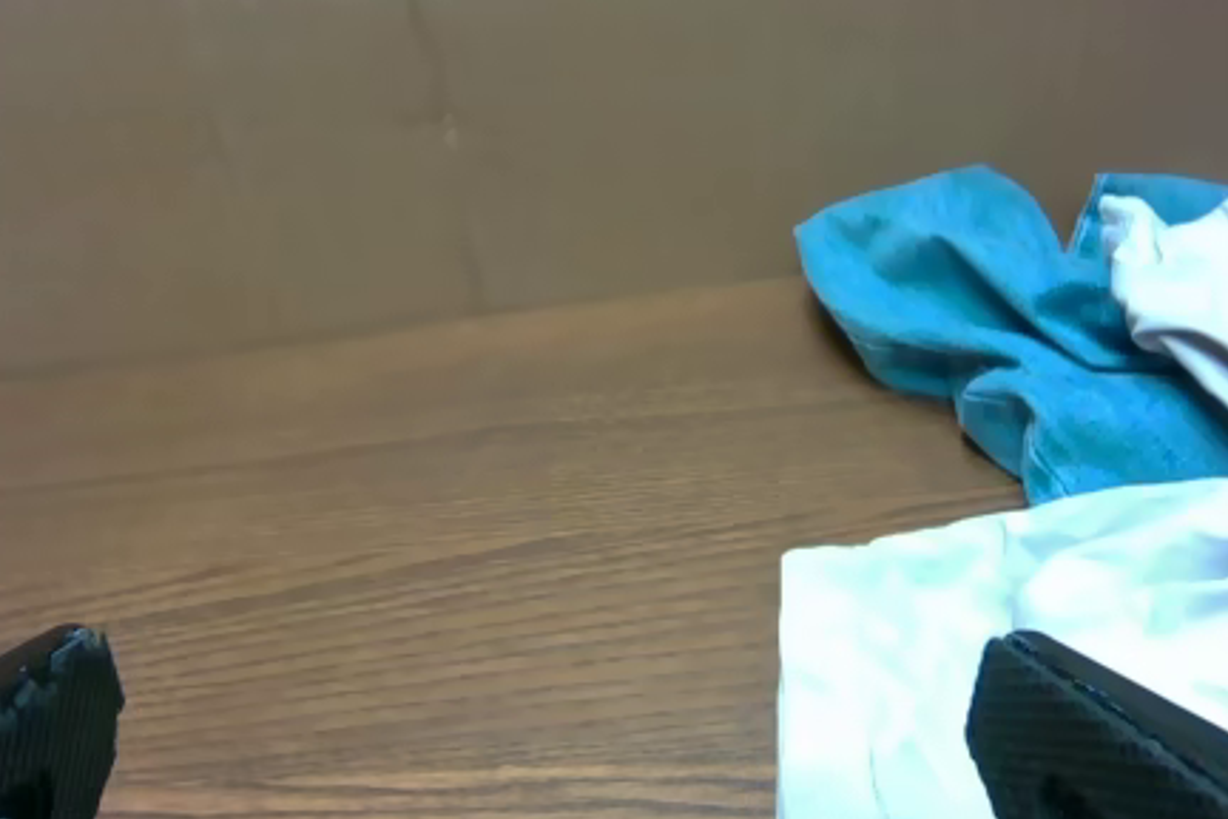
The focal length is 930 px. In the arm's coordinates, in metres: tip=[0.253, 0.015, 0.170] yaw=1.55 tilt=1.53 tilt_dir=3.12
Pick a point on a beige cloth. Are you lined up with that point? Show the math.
Beige cloth: at (1181, 629)
Going straight down, the gripper lands: below the image
Offset right in the image ~ 0.140 m
Offset up in the image ~ 0.102 m
Image right, in the arm's axes = (cos(yaw), sin(yaw)) = (cos(1.55), sin(1.55)) = (0.021, 1.000)
Image up, in the arm's axes = (-sin(yaw), cos(yaw)) = (-1.000, 0.021)
Move = offset right * image right + offset up * image up = 0.140 * (0.021, 1.000) + 0.102 * (-1.000, 0.021) = (-0.099, 0.142) m
Goal = tip + move = (0.253, 0.015) + (-0.099, 0.142) = (0.154, 0.157) m
Length of the move = sqrt((-0.099)**2 + 0.142**2) = 0.173 m
Lined up (within 0.02 m)? 0.173 >= 0.02, so no
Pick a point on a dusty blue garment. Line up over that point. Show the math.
Dusty blue garment: at (1007, 319)
Going straight down, the gripper lands: below the image
Offset right in the image ~ 0.194 m
Offset up in the image ~ 0.322 m
Image right, in the arm's axes = (cos(yaw), sin(yaw)) = (cos(1.55), sin(1.55)) = (0.021, 1.000)
Image up, in the arm's axes = (-sin(yaw), cos(yaw)) = (-1.000, 0.021)
Move = offset right * image right + offset up * image up = 0.194 * (0.021, 1.000) + 0.322 * (-1.000, 0.021) = (-0.318, 0.201) m
Goal = tip + move = (0.253, 0.015) + (-0.318, 0.201) = (-0.065, 0.216) m
Length of the move = sqrt((-0.318)**2 + 0.201**2) = 0.376 m
Lined up before the move (within 0.02 m)? 0.376 >= 0.02, so no
